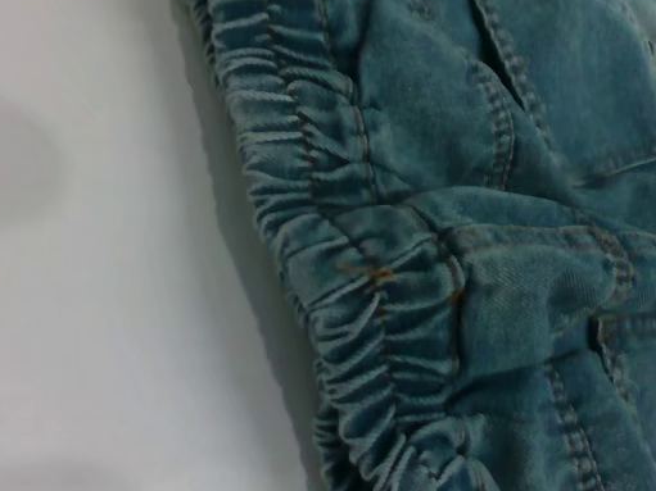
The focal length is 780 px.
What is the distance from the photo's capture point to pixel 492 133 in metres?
0.32

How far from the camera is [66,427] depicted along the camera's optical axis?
231mm

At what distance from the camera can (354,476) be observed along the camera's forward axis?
0.831ft

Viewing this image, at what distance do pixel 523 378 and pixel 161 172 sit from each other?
5.83 inches

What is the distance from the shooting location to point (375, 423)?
24.5 centimetres

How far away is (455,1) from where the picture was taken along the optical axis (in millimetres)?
354

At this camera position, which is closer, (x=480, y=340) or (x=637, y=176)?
(x=480, y=340)

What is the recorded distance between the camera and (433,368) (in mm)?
260

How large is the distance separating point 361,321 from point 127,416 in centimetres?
7.7

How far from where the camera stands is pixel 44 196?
249 mm

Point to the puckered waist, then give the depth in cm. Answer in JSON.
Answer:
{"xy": [362, 290], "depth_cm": 25.3}

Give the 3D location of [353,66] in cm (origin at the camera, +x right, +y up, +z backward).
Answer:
(1.0, 7.2, -31.0)

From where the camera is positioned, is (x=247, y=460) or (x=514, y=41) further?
(x=514, y=41)

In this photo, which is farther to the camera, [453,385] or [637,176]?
[637,176]

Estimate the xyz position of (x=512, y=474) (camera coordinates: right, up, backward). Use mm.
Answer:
(62, -77, -265)

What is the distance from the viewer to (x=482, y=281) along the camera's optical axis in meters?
0.27

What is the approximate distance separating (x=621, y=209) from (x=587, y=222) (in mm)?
54

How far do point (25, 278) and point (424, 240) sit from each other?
0.418 feet
